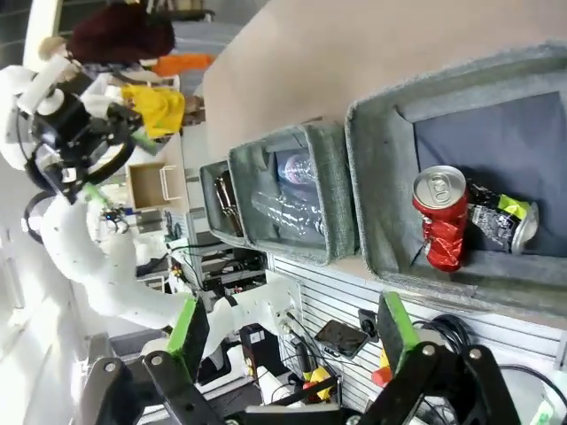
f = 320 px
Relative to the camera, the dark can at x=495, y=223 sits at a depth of 27.4 centimeters.
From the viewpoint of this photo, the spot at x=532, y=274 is 25.9 centimeters away.
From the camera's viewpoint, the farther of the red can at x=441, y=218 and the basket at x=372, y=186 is the basket.
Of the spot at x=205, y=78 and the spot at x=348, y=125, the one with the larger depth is the spot at x=205, y=78.
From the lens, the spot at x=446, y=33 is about 30.2 centimeters away.
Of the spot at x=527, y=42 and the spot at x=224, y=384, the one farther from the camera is the spot at x=224, y=384.
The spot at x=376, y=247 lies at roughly 39.9 centimeters from the camera.
